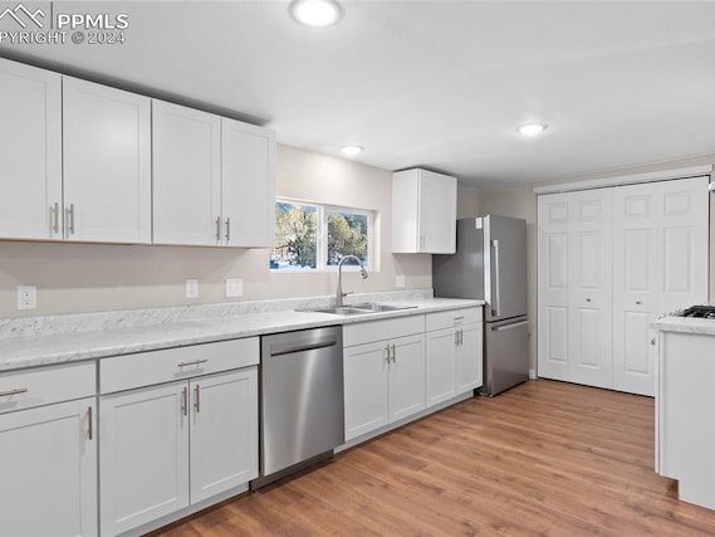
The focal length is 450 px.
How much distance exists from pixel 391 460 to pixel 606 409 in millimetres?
2147

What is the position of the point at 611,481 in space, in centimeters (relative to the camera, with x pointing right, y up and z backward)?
(147, -123, -252)

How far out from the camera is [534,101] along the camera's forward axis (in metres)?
2.55

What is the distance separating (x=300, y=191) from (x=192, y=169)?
3.60ft

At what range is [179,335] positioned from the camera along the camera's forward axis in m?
2.23

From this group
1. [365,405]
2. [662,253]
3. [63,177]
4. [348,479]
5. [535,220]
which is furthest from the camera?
[535,220]

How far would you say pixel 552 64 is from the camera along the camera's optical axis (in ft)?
6.88

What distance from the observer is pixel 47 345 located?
1.99 m

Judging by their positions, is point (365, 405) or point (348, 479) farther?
point (365, 405)

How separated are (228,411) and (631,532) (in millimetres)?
2024

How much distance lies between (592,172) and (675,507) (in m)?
3.20

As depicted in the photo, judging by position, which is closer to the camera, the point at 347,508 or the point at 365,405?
the point at 347,508

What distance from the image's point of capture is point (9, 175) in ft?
6.50

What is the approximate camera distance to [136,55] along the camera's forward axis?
205 centimetres

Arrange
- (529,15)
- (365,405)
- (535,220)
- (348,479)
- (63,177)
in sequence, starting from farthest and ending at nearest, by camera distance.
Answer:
(535,220)
(365,405)
(348,479)
(63,177)
(529,15)

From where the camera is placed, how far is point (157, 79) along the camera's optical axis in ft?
7.53

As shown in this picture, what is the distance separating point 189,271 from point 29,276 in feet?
2.71

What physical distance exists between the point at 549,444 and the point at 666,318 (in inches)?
46.7

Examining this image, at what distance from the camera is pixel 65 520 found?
1833 mm

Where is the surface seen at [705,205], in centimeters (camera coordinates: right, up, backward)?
(305, 55, -379)

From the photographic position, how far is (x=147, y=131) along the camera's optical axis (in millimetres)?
2387

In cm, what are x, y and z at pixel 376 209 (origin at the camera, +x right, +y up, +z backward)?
(18, 56, -421)

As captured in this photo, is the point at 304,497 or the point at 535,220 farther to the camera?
the point at 535,220
